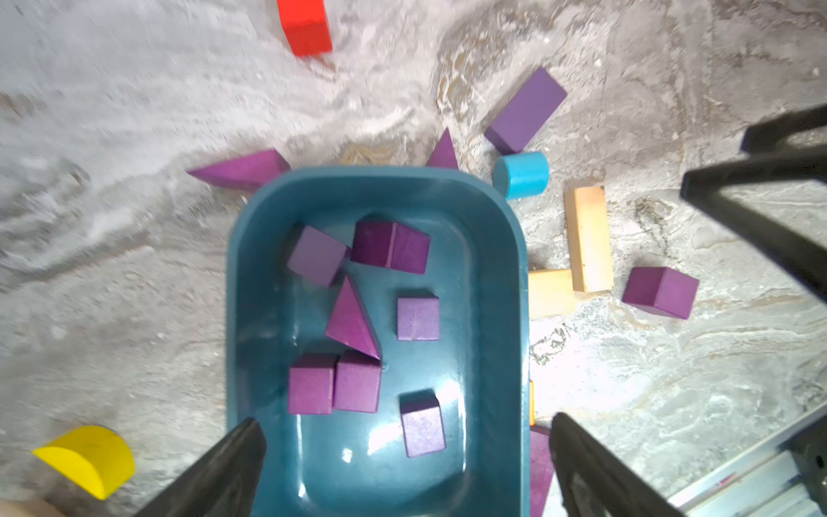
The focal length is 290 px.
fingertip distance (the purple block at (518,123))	21 cm
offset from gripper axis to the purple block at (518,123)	right: 8 cm, up: 8 cm
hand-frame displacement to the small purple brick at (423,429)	right: 1 cm, down: 10 cm, forward: 7 cm
